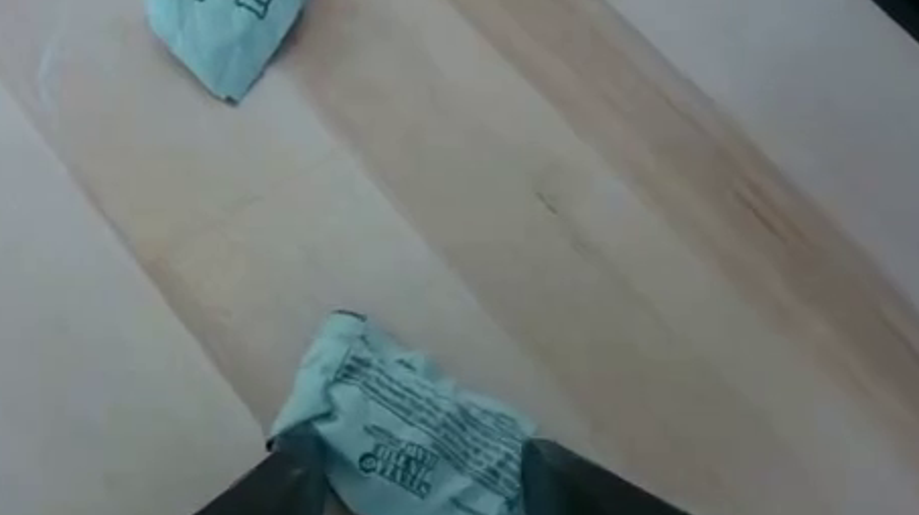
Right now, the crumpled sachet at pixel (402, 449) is 0.3 inches from the gripper tips.
